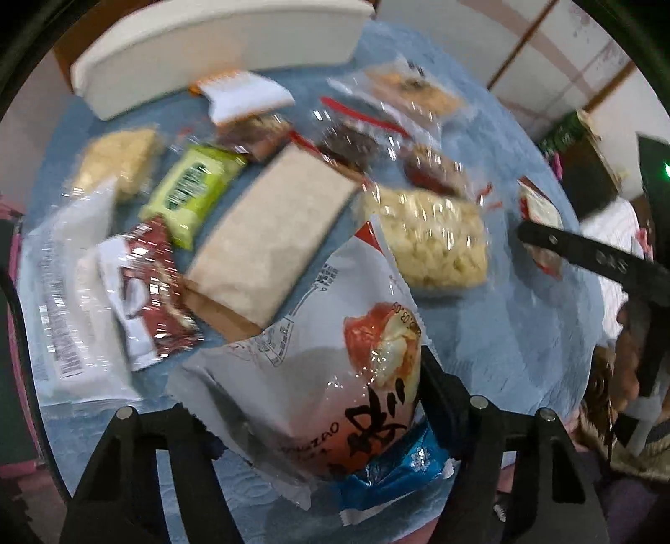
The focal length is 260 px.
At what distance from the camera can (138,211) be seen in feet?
0.513

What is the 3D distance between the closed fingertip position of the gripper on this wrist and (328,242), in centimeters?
8.0

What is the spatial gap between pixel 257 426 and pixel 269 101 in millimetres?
205

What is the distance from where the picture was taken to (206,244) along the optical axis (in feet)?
0.509

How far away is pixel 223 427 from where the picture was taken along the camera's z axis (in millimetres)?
64

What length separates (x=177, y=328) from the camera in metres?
0.139

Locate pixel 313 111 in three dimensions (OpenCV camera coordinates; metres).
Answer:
(-0.019, -0.168, 0.211)

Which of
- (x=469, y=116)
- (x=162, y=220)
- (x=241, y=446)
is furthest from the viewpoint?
(x=469, y=116)

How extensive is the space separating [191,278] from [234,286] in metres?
0.031

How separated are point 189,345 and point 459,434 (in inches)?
5.94

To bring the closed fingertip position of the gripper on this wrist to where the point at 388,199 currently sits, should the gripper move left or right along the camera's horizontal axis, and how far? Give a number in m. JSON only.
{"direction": "right", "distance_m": 0.039}

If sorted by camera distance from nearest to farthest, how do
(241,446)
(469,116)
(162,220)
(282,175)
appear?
1. (241,446)
2. (162,220)
3. (282,175)
4. (469,116)

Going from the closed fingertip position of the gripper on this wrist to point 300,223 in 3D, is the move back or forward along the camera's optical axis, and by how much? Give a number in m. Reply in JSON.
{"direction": "forward", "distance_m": 0.040}

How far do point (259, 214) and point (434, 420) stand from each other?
15.6 centimetres

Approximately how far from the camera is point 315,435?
0.071m

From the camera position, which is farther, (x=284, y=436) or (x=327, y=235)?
(x=327, y=235)

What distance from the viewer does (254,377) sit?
7.4 cm

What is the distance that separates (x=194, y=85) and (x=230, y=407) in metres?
0.307

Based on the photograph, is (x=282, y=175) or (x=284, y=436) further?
(x=282, y=175)

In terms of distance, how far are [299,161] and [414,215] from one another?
0.095 meters

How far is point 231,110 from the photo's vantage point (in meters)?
0.146

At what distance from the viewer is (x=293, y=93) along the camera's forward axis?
214 millimetres

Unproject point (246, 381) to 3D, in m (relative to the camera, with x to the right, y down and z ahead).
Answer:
(-0.026, 0.030, 0.072)

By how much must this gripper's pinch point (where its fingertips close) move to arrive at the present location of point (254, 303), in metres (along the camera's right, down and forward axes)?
(-0.047, -0.023, 0.021)

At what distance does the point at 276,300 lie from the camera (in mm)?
155

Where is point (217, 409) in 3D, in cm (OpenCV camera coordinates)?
(-3.5, 3.8, 6.6)

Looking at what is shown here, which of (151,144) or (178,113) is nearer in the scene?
(151,144)
